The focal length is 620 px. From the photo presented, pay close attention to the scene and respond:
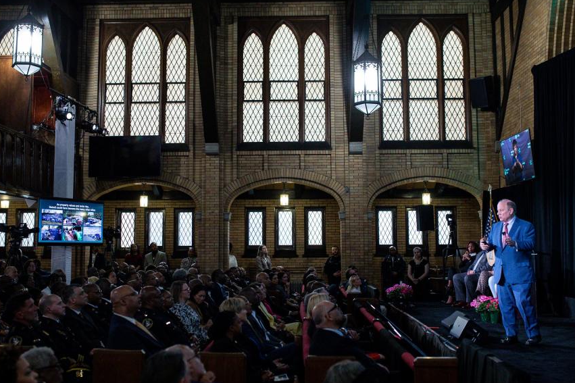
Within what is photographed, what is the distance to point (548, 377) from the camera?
5617 millimetres

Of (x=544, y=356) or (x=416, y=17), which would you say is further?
(x=416, y=17)

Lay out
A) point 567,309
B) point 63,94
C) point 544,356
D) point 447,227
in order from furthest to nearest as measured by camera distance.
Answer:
point 447,227, point 63,94, point 567,309, point 544,356

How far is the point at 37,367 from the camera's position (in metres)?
3.57

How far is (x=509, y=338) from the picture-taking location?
7.23m

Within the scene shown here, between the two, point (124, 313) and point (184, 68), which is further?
point (184, 68)

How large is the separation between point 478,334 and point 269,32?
37.5 feet

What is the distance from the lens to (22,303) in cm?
506

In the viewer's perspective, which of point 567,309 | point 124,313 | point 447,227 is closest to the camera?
point 124,313

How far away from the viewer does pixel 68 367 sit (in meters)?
5.23

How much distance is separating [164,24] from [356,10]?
5.20 m

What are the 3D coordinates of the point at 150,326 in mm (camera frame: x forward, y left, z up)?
(5730, 1270, -1251)

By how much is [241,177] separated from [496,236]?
9425 millimetres

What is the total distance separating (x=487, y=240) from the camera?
7537 millimetres

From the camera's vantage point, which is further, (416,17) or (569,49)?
(416,17)

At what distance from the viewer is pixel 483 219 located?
15.2 m

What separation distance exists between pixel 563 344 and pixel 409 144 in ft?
28.7

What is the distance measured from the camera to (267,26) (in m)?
16.3

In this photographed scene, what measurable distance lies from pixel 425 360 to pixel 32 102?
12229 millimetres

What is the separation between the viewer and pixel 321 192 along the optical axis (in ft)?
58.8

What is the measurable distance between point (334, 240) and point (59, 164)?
7.85m

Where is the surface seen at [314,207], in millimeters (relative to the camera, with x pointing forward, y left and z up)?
(18123, -795, -456)

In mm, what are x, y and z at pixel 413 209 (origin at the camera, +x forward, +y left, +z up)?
(17878, -3651, -529)
